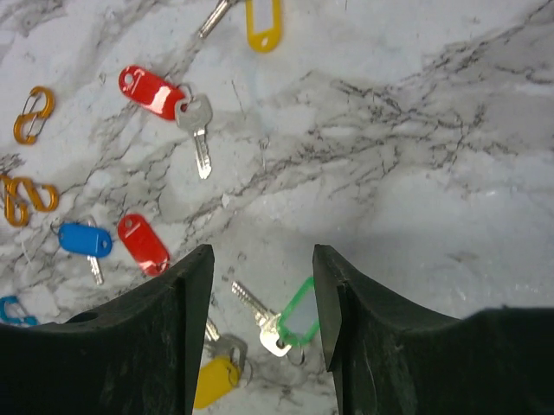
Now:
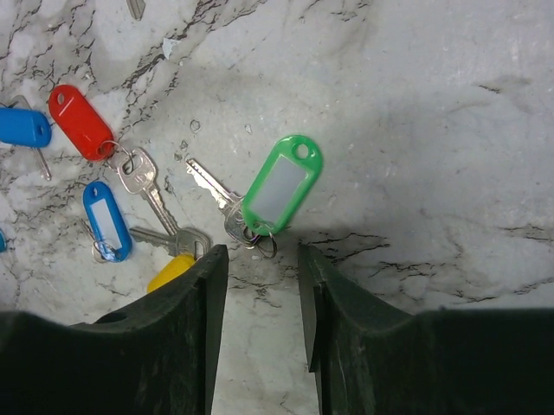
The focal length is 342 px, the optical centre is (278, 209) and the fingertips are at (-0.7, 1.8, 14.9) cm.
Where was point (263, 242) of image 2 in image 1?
[292, 352]
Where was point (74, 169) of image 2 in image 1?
[127, 278]
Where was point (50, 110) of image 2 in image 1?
[118, 230]
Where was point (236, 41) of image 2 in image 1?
[281, 204]
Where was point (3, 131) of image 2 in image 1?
[67, 241]
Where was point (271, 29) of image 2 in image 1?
[307, 200]
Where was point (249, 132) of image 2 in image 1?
[286, 267]
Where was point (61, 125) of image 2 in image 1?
[126, 244]
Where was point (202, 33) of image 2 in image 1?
[255, 195]
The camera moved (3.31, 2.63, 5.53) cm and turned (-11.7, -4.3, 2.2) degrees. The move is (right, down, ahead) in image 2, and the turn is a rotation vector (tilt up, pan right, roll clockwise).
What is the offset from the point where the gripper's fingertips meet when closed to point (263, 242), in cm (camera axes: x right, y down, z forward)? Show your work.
In image 1: (292, 352)
Lens distortion: small
Corrected for the turn = (292, 352) rotated by (11.7, 4.3, -2.2) degrees = (320, 275)
Shift in x = 320 - 263 = 57 px
Pixels from centre = 320 - 278 = 42 px
Depth = (focal length · move right - pixels from centre · move ahead) / shift = (342 · 3.31 - 42 · 5.53) / 57 = (1132.02 - 232.26) / 57 = 899.76 / 57 = 15.8 cm
Right of the camera = (x - centre x) · depth / focal length = (263 - 278) · 15.8 / 342 = -0.7 cm
Down from the camera = (y - centre y) · depth / focal length = (242 - 209) · 15.8 / 342 = 1.5 cm
From the fingertips = (right, down, depth) - fingertips = (-0.7, 1.5, 15.8) - (-0.7, 1.8, 14.9) = (0.0, -0.3, 0.9) cm
If I closed now, would that point be between the fingertips? maybe
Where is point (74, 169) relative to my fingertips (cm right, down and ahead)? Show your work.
In image 1: (127, 278)
Lens distortion: small
Corrected for the turn = (127, 278) rotated by (11.7, 4.3, -2.2) degrees = (161, 211)
Shift in x = 161 - 74 = 87 px
Pixels from centre = 161 - 278 = -117 px
Depth = (focal length · move right - pixels from centre · move ahead) / shift = (342 · 3.31 - (-117) · 5.53) / 87 = (1132.02 - (-647.01)) / 87 = 1779.03 / 87 = 20.4 cm
Right of the camera ≈ -12.3 cm
Down from the camera ≈ -2.4 cm
From the fingertips = (right, down, depth) - fingertips = (-12.3, -2.4, 20.4) - (-0.7, 1.8, 14.9) = (-11.6, -4.2, 5.5) cm
If I closed now, would that point be between the fingertips? no
